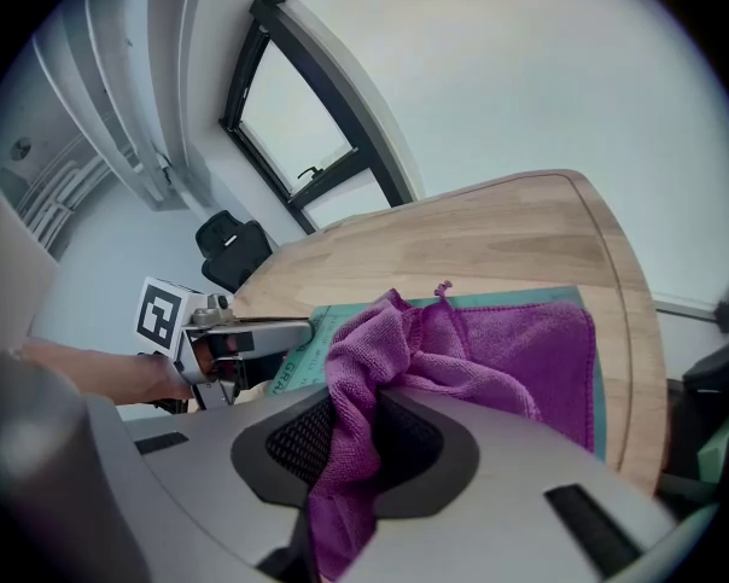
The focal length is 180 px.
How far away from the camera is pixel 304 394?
8.3cm

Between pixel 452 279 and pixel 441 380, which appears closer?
pixel 441 380

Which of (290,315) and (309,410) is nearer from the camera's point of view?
(309,410)

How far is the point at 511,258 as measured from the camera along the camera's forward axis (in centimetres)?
16.0

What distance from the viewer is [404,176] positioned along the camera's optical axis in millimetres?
727

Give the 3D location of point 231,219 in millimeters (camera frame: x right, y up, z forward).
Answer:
(-883, 484, 1006)

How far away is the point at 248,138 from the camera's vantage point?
920mm

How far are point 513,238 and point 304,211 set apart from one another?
1428 millimetres

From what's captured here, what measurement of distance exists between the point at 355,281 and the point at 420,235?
0.130 metres

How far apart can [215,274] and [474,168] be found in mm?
1431

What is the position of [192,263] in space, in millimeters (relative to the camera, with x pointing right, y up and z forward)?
(-1814, 297, 1488)

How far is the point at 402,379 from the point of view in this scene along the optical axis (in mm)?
99

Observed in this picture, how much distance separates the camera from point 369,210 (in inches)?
37.89

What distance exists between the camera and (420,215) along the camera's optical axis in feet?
1.094

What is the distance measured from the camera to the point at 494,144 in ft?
1.436

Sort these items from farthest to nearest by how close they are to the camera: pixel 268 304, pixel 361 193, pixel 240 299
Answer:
pixel 361 193 > pixel 240 299 > pixel 268 304

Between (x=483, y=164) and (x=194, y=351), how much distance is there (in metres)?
0.872

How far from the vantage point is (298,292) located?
1.292 ft

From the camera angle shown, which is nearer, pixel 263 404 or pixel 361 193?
pixel 263 404

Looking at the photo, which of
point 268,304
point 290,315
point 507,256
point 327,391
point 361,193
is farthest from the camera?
point 361,193

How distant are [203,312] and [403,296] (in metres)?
0.222

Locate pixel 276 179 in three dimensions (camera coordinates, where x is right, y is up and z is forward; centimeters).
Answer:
(-63.6, 82.4, 113.7)

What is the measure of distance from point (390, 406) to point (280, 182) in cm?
152.1
